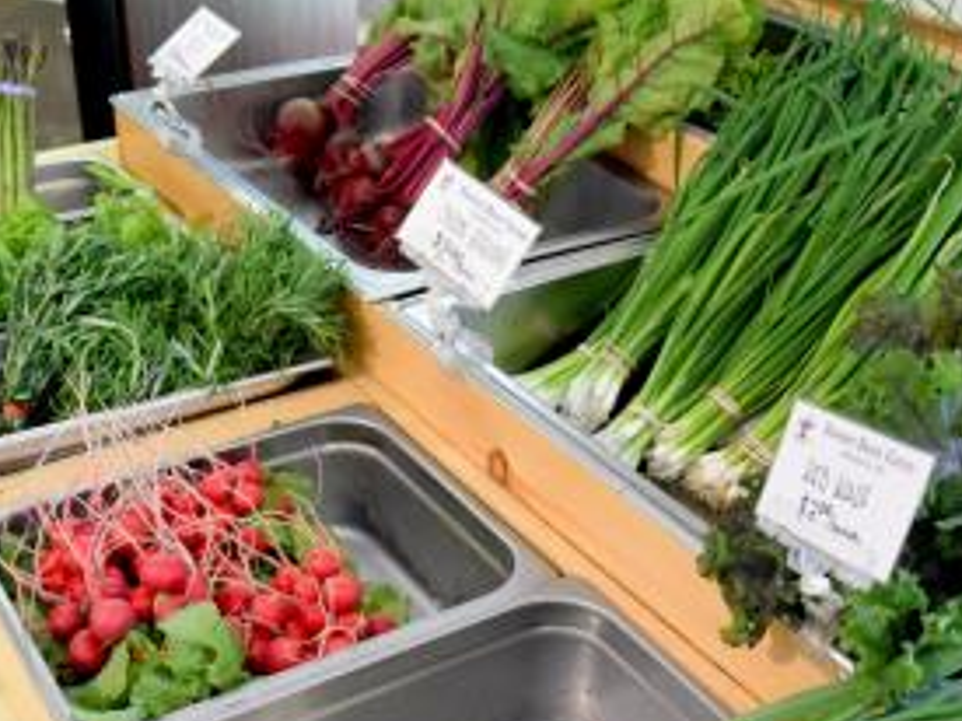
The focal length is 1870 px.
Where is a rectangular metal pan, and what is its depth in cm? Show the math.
Position in the image: (365, 523)
Edges: (8, 628), (491, 516)
Apparent size = sqrt((491 - 8)^2 + (628 - 516)^2) = 496 px
True size: about 30.7 cm
Distance = focal length * true size / apparent size = 1870 * 30.7 / 496 = 115.7 cm
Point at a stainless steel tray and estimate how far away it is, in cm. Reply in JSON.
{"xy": [582, 302], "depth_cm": 121.4}
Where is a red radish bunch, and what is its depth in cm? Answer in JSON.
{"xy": [190, 565], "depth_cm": 105.3}
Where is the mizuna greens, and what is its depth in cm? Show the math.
Position in the image: (159, 309)
Edges: (12, 337), (341, 274)
Apparent size = sqrt((341 - 12)^2 + (337 - 274)^2) = 335 px
True size: about 21.2 cm
Distance = focal length * true size / apparent size = 1870 * 21.2 / 335 = 118.3 cm
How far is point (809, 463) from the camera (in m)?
0.861
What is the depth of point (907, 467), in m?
0.825
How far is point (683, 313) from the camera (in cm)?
110.0
